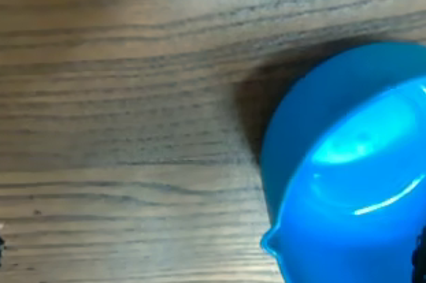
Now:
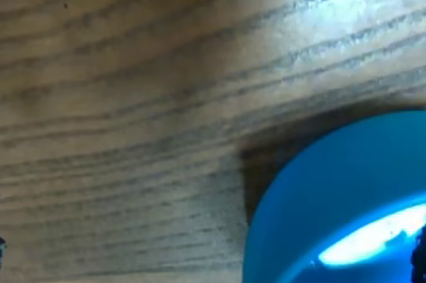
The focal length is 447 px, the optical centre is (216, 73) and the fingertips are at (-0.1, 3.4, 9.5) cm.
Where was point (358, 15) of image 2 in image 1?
out of view
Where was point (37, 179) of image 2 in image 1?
[90, 76]
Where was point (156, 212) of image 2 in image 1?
[188, 112]
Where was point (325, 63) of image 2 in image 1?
[338, 3]
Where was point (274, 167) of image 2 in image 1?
[289, 81]
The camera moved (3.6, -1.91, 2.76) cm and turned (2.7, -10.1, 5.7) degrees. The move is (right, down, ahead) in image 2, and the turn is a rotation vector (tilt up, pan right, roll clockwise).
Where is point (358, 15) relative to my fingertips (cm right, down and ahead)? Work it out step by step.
Same point in image 1: out of view, so can't triangulate
Depth by eye ≈ 10.8 cm
Right of the camera = (x - centre x) * depth / focal length = (358 - 216) * 10.8 / 447 = 3.4 cm
Down from the camera = (y - centre y) * depth / focal length = (15 - 73) * 10.8 / 447 = -1.4 cm
Offset = (right, down, depth) - fingertips = (3.4, -1.4, 10.8) - (-0.1, 3.4, 9.5) = (3.5, -4.8, 1.3) cm
Between the fingers? no
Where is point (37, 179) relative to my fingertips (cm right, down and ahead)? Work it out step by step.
Same point in image 1: (90, 76)
Lens distortion: small
With the camera's turn undone = (90, 76) rotated by (-2.7, 10.1, -5.7) degrees = (173, 105)
Disparity in x = 173 - 37 = 136 px
Pixels from centre = 173 - 216 = -43 px
Depth = (focal length * move right - pixels from centre * move ahead) / disparity = (447 * 3.6 - (-43) * 2.76) / 136 = (1609.2 - (-118.68)) / 136 = 1727.88 / 136 = 12.7 cm
Right of the camera = (x - centre x) * depth / focal length = (37 - 216) * 12.7 / 447 = -5.1 cm
Down from the camera = (y - centre y) * depth / focal length = (179 - 73) * 12.7 / 447 = 3.0 cm
Offset = (right, down, depth) - fingertips = (-5.1, 3.0, 12.7) - (-0.1, 3.4, 9.5) = (-5.0, -0.4, 3.2) cm
Between the fingers? no
